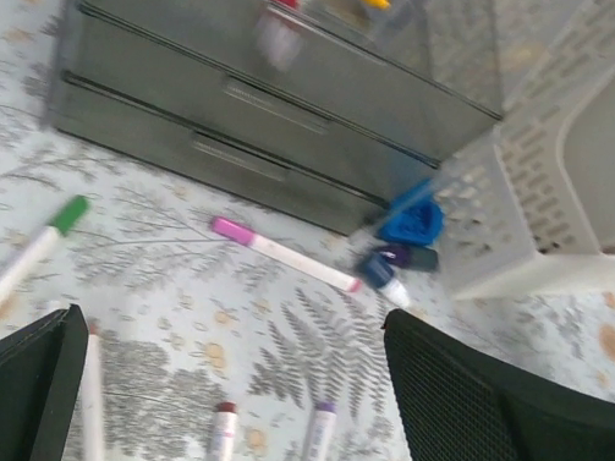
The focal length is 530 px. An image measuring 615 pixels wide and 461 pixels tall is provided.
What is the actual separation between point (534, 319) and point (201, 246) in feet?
1.10

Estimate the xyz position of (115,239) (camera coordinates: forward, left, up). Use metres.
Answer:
(0.331, 0.126, -0.006)

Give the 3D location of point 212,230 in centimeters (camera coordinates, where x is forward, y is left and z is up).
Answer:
(37.3, 6.9, 0.0)

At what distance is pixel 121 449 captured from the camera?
0.28 meters

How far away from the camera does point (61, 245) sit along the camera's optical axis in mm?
311

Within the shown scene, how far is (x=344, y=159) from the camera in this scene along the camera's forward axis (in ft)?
1.17

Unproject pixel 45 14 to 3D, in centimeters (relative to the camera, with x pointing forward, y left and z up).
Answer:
(38.0, 19.8, 16.5)

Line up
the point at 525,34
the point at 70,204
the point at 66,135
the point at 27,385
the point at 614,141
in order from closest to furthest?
the point at 27,385 < the point at 70,204 < the point at 66,135 < the point at 525,34 < the point at 614,141

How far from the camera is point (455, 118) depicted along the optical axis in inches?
12.70

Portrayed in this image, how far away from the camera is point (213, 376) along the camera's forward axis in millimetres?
326

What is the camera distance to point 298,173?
0.36 metres

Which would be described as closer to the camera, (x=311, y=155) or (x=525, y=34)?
(x=311, y=155)

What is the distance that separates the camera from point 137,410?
29.2cm

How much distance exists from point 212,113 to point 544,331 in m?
0.38

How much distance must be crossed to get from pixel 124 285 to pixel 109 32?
0.15m

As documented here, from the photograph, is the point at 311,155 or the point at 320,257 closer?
the point at 311,155

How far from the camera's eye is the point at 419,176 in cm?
36.8

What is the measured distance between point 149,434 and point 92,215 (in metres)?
0.14

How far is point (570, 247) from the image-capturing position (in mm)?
471

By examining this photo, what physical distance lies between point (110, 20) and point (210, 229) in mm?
156

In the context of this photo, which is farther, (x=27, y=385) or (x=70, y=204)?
(x=70, y=204)

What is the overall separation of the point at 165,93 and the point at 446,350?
0.830ft

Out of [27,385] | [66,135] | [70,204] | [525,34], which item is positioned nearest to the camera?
[27,385]
